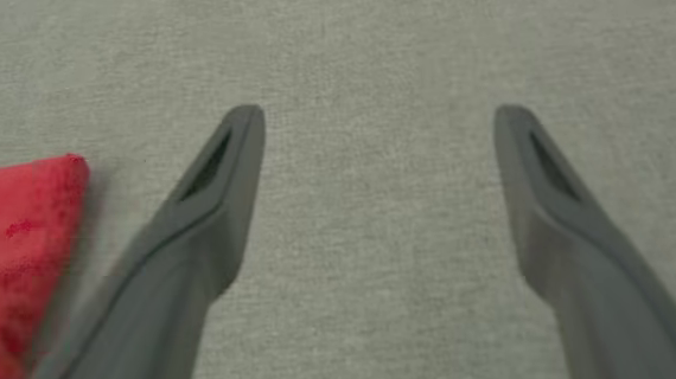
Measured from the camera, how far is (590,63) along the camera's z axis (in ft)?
0.77

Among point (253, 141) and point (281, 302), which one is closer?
point (253, 141)

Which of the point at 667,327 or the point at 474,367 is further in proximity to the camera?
the point at 474,367

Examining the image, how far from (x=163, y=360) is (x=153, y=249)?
0.050 ft

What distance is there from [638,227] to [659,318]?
0.15m

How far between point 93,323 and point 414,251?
156mm

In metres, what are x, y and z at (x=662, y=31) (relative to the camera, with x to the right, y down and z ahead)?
(0.142, -0.068, 0.237)

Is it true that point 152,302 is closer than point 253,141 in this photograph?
Yes

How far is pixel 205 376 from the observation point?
214 millimetres

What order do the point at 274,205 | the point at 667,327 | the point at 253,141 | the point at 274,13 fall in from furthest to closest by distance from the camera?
the point at 274,13 > the point at 274,205 > the point at 253,141 > the point at 667,327

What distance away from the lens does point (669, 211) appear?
20.3 centimetres

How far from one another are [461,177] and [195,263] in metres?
0.16

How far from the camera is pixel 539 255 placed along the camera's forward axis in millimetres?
85

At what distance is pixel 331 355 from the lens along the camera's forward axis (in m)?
0.21

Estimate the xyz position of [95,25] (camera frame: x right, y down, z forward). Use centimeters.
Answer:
(-13.2, -9.0, 31.2)

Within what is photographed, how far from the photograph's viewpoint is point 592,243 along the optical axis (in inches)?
3.04

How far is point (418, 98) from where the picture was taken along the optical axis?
24.4 centimetres

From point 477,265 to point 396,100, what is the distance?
7.8cm

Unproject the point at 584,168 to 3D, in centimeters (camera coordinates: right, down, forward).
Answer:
(9.3, -0.8, 21.6)

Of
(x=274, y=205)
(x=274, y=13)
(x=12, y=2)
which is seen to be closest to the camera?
(x=274, y=205)

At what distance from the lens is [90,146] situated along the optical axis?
266 millimetres

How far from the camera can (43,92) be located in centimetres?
29.1
